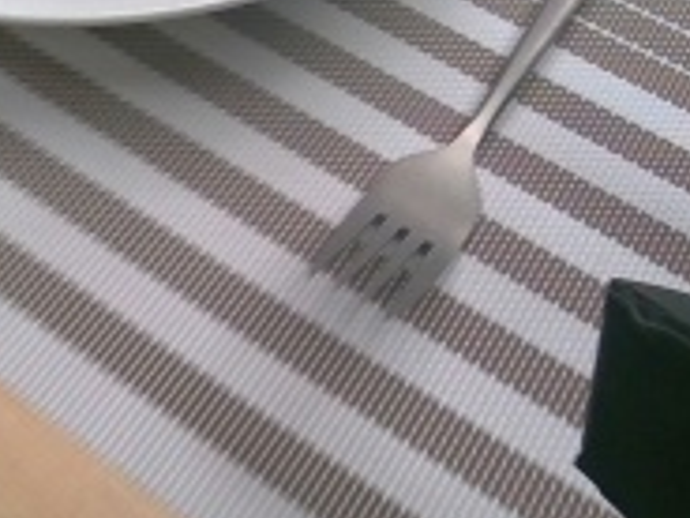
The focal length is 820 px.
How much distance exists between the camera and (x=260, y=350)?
0.557ft

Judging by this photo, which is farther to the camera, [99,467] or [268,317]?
[268,317]

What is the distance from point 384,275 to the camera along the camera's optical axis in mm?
183

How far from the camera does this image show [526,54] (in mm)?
218

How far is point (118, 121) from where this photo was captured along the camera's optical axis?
19.0cm

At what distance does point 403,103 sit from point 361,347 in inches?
2.60

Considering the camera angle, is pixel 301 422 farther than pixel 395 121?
No

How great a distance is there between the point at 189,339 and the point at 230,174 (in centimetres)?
4.2

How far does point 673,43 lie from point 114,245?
0.509 ft

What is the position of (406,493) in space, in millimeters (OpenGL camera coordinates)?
(11, -46, -162)

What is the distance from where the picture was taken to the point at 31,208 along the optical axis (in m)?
0.175

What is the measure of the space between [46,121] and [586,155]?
13.0 centimetres

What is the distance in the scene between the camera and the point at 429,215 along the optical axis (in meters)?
0.191

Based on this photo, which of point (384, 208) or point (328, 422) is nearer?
point (328, 422)

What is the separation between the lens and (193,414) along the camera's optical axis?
0.160 meters

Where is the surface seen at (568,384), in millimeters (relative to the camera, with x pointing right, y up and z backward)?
(45, -26, -180)

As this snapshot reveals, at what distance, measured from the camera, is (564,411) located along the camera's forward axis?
6.96 inches
